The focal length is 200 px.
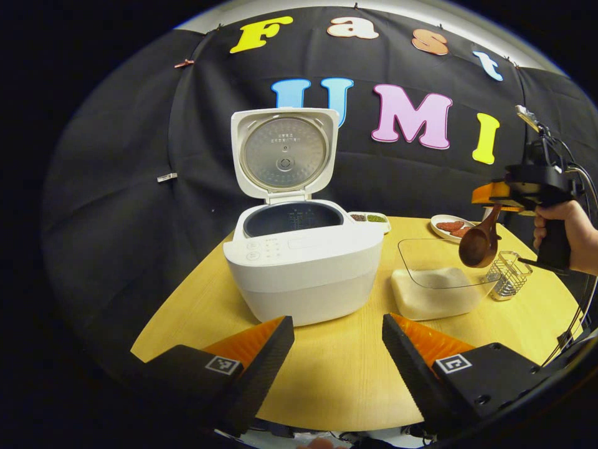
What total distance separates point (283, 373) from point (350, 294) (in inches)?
7.22

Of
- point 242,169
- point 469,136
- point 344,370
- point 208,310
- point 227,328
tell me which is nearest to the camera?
point 344,370

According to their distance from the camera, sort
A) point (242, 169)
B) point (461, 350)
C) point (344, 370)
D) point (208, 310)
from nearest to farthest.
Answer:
1. point (461, 350)
2. point (344, 370)
3. point (208, 310)
4. point (242, 169)

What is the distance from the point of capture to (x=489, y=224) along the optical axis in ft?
0.715

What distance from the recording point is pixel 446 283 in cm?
33.4

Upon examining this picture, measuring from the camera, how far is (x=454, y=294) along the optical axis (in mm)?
225

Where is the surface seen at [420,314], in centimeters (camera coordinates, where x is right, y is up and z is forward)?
(20.5, -18.1, 26.6)

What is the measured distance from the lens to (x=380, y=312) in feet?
1.054

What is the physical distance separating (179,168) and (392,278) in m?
0.968

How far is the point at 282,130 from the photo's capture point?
392 mm

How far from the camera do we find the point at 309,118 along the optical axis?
1.232ft

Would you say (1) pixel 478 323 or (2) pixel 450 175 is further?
(2) pixel 450 175

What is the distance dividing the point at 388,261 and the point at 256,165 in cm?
42.5

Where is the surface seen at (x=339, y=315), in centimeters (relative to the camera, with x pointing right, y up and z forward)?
(6.3, -17.4, 29.9)

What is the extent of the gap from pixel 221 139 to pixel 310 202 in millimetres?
602

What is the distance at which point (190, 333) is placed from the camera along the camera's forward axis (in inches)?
11.49

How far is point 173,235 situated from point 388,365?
38.35 inches

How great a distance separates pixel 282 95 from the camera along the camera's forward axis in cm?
65.0

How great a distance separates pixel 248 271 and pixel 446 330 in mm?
359

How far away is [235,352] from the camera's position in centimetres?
8.7

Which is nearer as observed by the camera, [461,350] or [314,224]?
[461,350]

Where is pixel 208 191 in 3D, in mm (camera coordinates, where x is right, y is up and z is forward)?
(-433, 176, 862)

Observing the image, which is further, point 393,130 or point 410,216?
point 410,216
